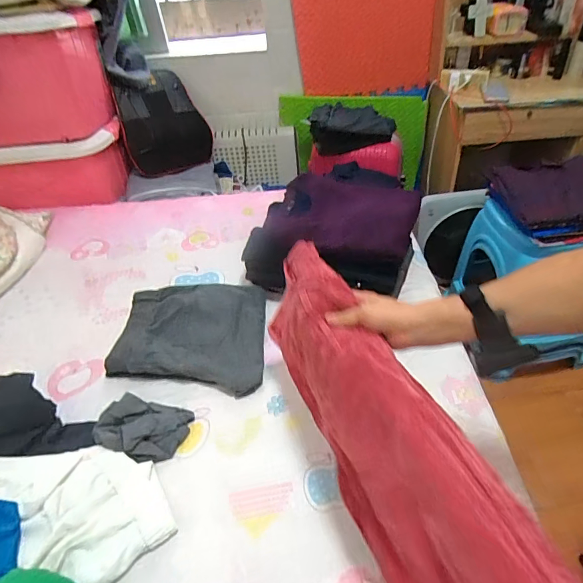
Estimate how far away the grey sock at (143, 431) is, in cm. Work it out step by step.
Edges: (99, 417), (184, 442)
Physical span ≈ 15.1 cm
Apparent span = sqrt((184 - 99)^2 + (442 - 417)^2) = 89 px
Focal length ≈ 390 px
Depth = focal length * physical span / apparent span = 390 * 15.1 / 89 = 66.2 cm
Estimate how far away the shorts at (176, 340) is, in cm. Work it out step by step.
Edges: (105, 359), (264, 358)
Physical span ≈ 33.3 cm
Apparent span = sqrt((264 - 105)^2 + (359 - 358)^2) = 159 px
Depth = focal length * physical span / apparent span = 390 * 33.3 / 159 = 81.7 cm
